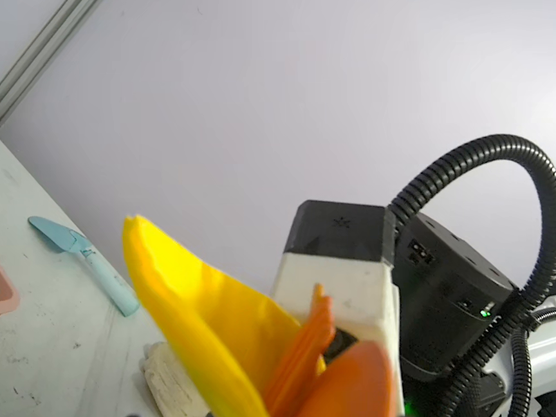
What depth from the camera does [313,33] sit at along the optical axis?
0.721 m

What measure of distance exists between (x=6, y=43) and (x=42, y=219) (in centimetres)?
29.7

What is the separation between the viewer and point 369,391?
0.079 metres

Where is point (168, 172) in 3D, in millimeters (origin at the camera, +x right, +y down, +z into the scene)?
(-195, -61, 767)

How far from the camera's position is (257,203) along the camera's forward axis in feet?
2.472

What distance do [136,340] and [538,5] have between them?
772 mm

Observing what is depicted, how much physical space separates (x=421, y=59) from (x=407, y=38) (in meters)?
0.040

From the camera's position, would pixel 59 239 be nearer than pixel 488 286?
No

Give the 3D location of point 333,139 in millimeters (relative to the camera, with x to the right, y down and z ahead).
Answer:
(91, -110, 730)

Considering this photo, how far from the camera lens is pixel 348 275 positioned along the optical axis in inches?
4.47

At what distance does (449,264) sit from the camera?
7.74 inches

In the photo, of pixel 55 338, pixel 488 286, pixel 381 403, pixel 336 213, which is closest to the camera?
pixel 381 403

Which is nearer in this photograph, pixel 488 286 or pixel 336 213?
pixel 336 213

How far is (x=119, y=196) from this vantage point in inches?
30.78

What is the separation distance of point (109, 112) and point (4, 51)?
0.615ft

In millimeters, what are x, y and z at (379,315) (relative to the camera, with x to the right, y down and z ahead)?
(24, 24, 105)

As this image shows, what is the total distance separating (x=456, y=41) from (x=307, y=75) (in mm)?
244

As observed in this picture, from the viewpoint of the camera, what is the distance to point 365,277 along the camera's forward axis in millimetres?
112

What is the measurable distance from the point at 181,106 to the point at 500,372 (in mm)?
622

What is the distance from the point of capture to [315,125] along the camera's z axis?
28.81 inches

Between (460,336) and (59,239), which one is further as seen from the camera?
(59,239)

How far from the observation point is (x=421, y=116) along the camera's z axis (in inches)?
27.98

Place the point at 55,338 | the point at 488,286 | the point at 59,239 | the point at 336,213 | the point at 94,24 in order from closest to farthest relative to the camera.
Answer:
the point at 336,213 < the point at 488,286 < the point at 55,338 < the point at 59,239 < the point at 94,24
